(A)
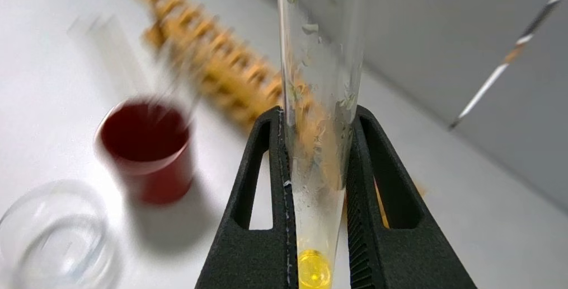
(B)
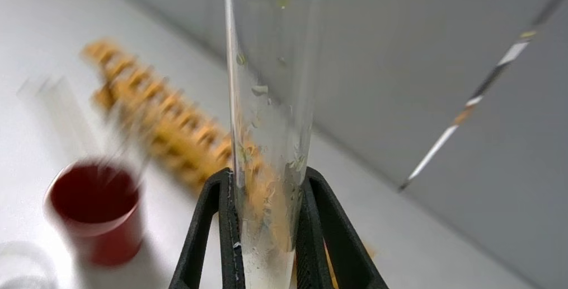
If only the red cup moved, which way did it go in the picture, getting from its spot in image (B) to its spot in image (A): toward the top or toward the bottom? toward the top
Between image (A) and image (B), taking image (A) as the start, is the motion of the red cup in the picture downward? yes
